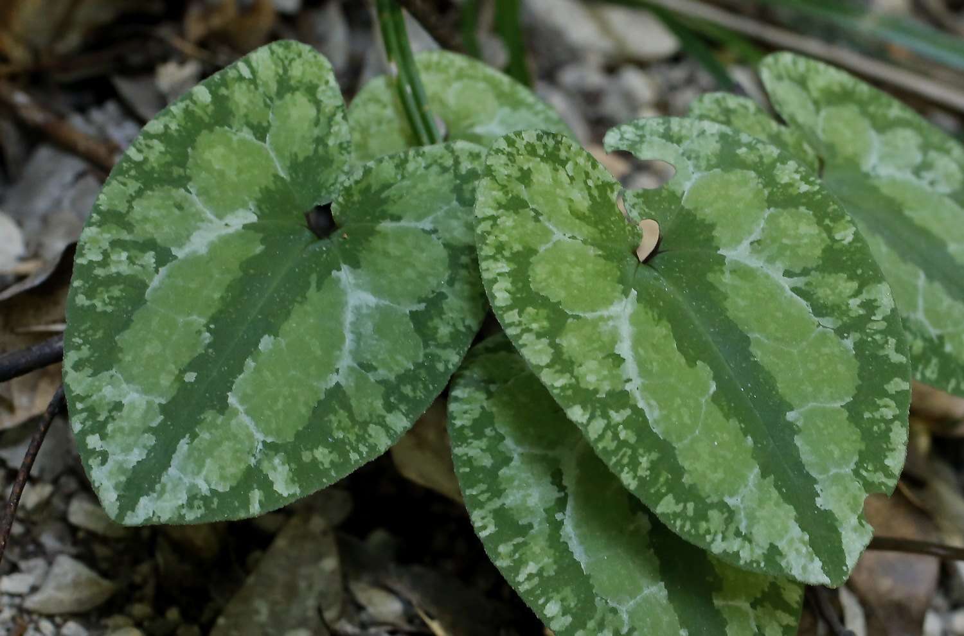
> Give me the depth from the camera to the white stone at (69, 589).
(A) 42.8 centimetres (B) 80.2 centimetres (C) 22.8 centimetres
(C) 22.8 centimetres
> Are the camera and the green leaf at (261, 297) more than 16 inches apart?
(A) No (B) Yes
(A) No
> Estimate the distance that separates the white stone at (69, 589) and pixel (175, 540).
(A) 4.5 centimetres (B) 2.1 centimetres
(B) 2.1 centimetres
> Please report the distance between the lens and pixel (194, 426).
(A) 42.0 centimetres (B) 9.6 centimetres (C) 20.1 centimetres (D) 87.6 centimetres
(C) 20.1 centimetres
